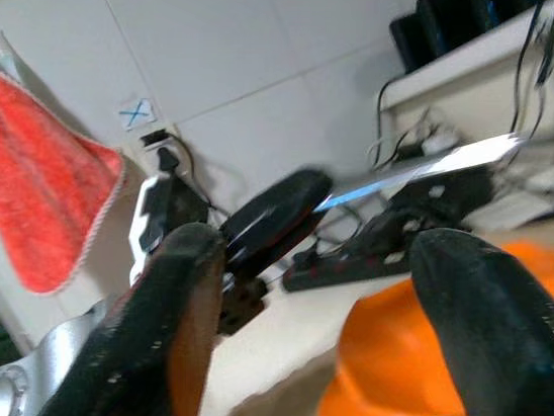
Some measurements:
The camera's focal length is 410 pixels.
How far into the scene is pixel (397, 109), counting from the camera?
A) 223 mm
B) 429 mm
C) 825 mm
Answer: C
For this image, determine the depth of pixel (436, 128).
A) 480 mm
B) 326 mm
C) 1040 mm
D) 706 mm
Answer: D
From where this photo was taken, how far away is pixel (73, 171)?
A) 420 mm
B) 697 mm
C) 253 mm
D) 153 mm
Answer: B
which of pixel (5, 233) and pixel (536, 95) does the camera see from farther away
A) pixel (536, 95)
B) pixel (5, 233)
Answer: B
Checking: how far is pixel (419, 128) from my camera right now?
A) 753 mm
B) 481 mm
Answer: A
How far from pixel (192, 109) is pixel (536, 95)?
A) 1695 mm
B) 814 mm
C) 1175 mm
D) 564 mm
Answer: D
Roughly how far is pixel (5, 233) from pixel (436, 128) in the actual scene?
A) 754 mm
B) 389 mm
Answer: A
